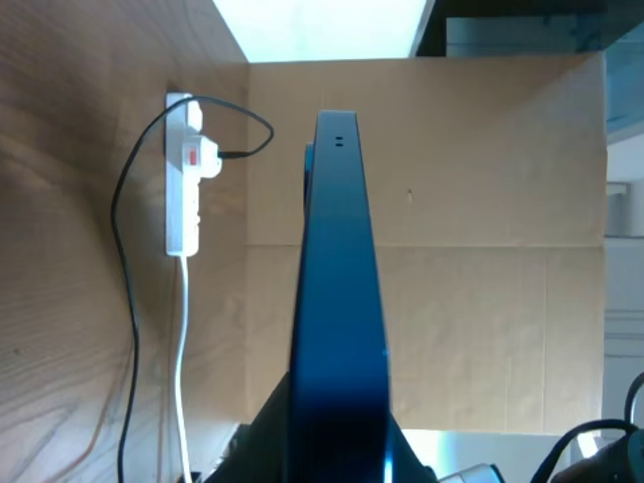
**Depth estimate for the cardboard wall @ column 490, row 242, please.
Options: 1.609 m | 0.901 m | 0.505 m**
0.901 m

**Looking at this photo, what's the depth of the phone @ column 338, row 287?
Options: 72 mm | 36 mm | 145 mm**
72 mm

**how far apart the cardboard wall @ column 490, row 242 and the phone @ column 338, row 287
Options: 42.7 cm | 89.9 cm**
89.9 cm

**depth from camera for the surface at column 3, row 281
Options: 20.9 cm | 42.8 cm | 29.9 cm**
29.9 cm

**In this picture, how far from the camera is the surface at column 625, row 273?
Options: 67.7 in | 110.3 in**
110.3 in

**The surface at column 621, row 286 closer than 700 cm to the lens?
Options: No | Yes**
Yes

